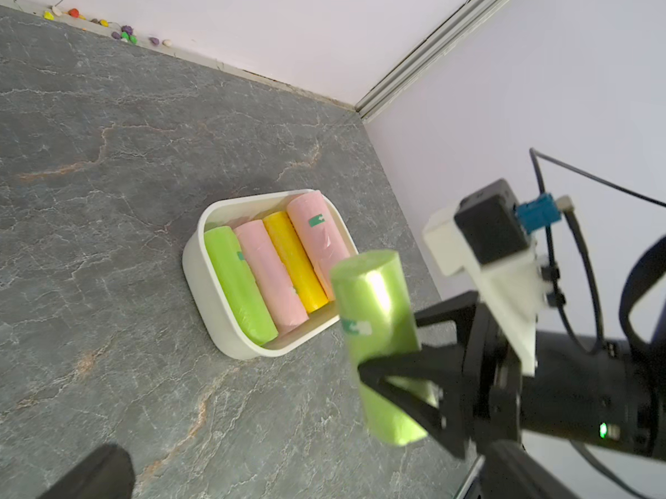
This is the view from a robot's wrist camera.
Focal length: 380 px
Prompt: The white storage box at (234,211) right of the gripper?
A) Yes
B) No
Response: B

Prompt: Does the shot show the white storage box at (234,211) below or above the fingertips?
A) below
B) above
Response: B

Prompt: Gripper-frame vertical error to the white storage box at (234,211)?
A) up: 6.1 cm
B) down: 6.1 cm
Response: B

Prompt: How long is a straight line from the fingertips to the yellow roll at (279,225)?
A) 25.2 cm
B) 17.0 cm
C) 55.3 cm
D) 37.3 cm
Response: D

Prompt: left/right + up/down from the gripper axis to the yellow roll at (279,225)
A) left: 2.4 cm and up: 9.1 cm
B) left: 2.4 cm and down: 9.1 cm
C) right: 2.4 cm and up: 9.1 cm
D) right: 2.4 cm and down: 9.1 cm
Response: B

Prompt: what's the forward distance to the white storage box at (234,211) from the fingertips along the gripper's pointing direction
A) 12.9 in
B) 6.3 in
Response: A

